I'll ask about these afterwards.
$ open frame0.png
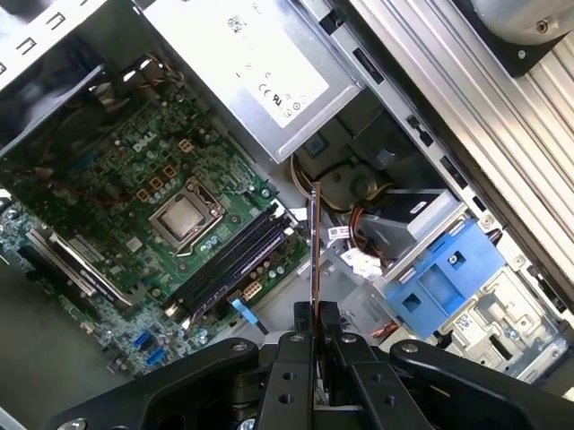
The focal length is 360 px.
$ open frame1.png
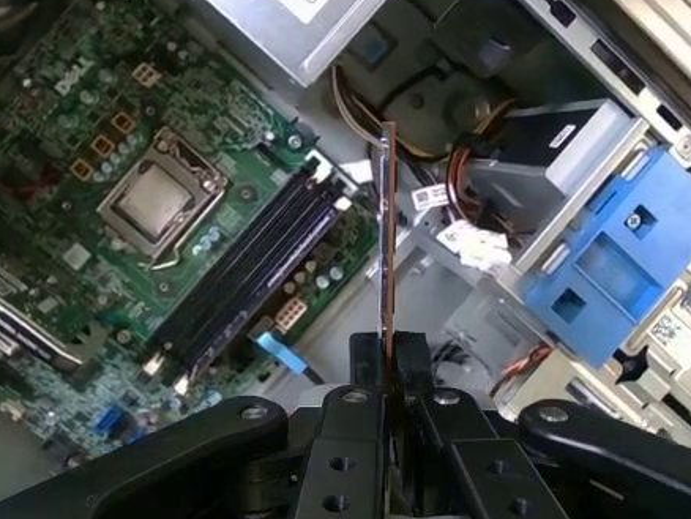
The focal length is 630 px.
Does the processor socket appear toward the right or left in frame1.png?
Left.

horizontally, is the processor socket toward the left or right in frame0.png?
Left.

